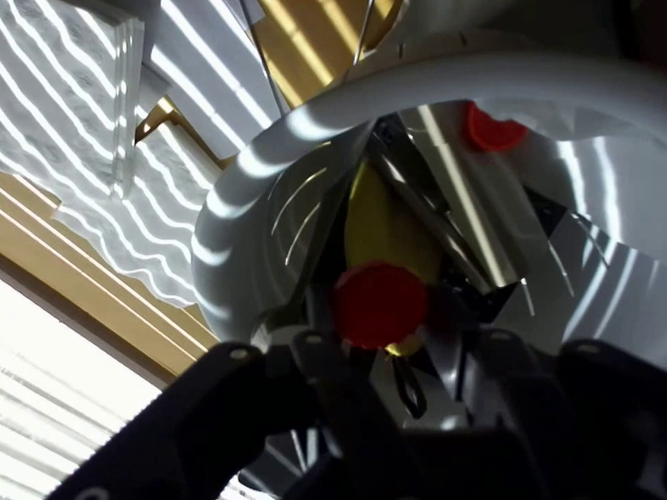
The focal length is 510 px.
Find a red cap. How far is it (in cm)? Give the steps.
Location: (378, 299)
Edges: (379, 262), (379, 347)
Size in the image = 347 − 262 = 85 px
Real size ≈ 2.7 cm
Depth = focal length × real size ÷ size in the image = 510 × 2.7 ÷ 85 = 16.2 cm
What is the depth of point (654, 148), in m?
0.193
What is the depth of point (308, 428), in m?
0.111
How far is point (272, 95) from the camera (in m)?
0.354
